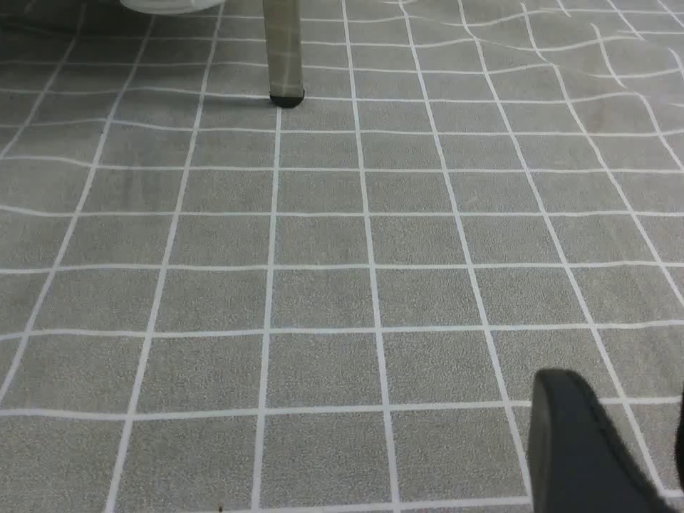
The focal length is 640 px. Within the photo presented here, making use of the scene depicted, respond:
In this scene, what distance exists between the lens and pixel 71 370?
10.44 inches

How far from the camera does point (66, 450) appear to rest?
0.240m

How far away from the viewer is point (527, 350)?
0.280 metres

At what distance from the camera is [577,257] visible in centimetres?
32.6

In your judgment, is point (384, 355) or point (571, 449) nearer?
point (571, 449)

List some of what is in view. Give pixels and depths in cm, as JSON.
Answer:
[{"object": "shelf leg", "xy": [283, 53], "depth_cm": 39.5}]

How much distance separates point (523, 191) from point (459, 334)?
118mm

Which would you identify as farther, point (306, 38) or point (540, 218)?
point (306, 38)

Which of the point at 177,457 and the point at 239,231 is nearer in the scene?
the point at 177,457

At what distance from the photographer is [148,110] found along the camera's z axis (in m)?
0.410

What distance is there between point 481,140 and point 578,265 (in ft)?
0.378

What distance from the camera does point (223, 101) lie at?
422 millimetres

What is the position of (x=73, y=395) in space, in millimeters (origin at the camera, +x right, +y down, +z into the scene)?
(-105, 54, 257)

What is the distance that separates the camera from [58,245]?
0.319 m

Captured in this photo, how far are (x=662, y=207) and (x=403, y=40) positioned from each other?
0.776ft

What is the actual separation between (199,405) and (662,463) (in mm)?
180

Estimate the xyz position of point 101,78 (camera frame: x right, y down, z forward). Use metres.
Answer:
(-0.159, -0.119, 0.437)

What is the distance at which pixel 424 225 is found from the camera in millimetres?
340
